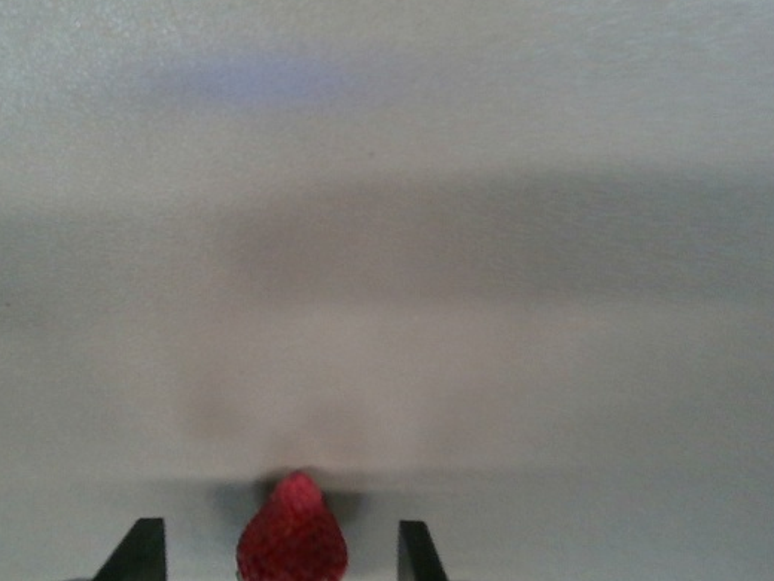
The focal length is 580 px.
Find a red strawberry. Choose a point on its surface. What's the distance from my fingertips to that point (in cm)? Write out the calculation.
Where the fingertips would meet: at (285, 547), depth ≈ 16.4 cm
Red strawberry: at (292, 547), depth ≈ 15.6 cm
Forward = object depth − fingertip depth = 15.6 − 16.4 = -0.8 cm
Right of the fingertips ≈ 0.2 cm
Down from the fingertips ≈ -0.3 cm
Distance = √(forward² + right² + down²) = √((-0.8)² + 0.2² + (-0.3)²) = 0.9 cm
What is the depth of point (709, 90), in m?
0.13
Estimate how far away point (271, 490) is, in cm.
17.5
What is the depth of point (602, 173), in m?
0.14
